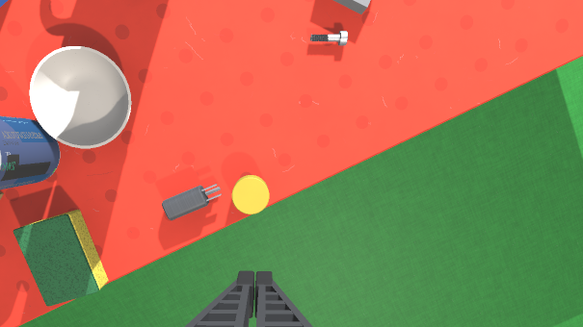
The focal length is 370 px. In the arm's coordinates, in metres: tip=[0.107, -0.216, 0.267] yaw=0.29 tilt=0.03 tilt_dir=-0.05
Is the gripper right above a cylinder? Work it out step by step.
Cylinder: pixel (251, 194)
Going straight down, the gripper lands at: (255, 195)
Offset right in the picture: about -0.005 m
Offset up in the picture: about 0.001 m
Picture right, in the arm's axes = (cos(yaw), sin(yaw)) = (cos(0.29), sin(0.29)) = (0.958, 0.286)
Picture up, in the arm's axes = (-sin(yaw), cos(yaw)) = (-0.286, 0.958)
Move = offset right * picture right + offset up * picture up = -0.005 * (0.958, 0.286) + 0.001 * (-0.286, 0.958) = (-0.005, 0.000) m
New position = tip + move = (0.107, -0.216) + (-0.005, 0.000) = (0.102, -0.216) m
Distance to move = sqrt((-0.005)^2 + 0.000^2) = 0.005 m
Lined up (within 0.02 m)? 0.005 < 0.02, so yes
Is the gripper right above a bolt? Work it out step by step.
Bolt: pixel (331, 37)
Going straight down, the gripper lands at: (255, 195)
Offset right in the picture: about 0.084 m
Offset up in the picture: about 0.176 m
Picture right, in the arm's axes = (cos(yaw), sin(yaw)) = (cos(0.29), sin(0.29)) = (0.958, 0.286)
Picture up, in the arm's axes = (-sin(yaw), cos(yaw)) = (-0.286, 0.958)
Move = offset right * picture right + offset up * picture up = 0.084 * (0.958, 0.286) + 0.176 * (-0.286, 0.958) = (0.030, 0.193) m
New position = tip + move = (0.107, -0.216) + (0.030, 0.193) = (0.137, -0.023) m
Distance to move = sqrt(0.030^2 + 0.193^2) = 0.195 m
Lined up (within 0.02 m)? 0.195 >= 0.02, so no
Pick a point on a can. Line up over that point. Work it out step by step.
Can: pixel (7, 153)
Going straight down, the gripper lands at: (255, 195)
Offset right in the picture: about -0.226 m
Offset up in the picture: about 0.047 m
Picture right, in the arm's axes = (cos(yaw), sin(yaw)) = (cos(0.29), sin(0.29)) = (0.958, 0.286)
Picture up, in the arm's axes = (-sin(yaw), cos(yaw)) = (-0.286, 0.958)
Move = offset right * picture right + offset up * picture up = -0.226 * (0.958, 0.286) + 0.047 * (-0.286, 0.958) = (-0.230, -0.020) m
New position = tip + move = (0.107, -0.216) + (-0.230, -0.020) = (-0.123, -0.236) m
Distance to move = sqrt((-0.230)^2 + (-0.020)^2) = 0.231 m
Already lined up (within 0.02 m)? 0.231 >= 0.02, so no
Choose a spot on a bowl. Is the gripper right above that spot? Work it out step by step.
Bowl: pixel (80, 97)
Going straight down, the gripper lands at: (255, 195)
Offset right in the picture: about -0.199 m
Offset up in the picture: about 0.106 m
Picture right, in the arm's axes = (cos(yaw), sin(yaw)) = (cos(0.29), sin(0.29)) = (0.958, 0.286)
Picture up, in the arm's axes = (-sin(yaw), cos(yaw)) = (-0.286, 0.958)
Move = offset right * picture right + offset up * picture up = -0.199 * (0.958, 0.286) + 0.106 * (-0.286, 0.958) = (-0.221, 0.045) m
New position = tip + move = (0.107, -0.216) + (-0.221, 0.045) = (-0.114, -0.171) m
Distance to move = sqrt((-0.221)^2 + 0.045^2) = 0.226 m
Lined up (within 0.02 m)? 0.226 >= 0.02, so no
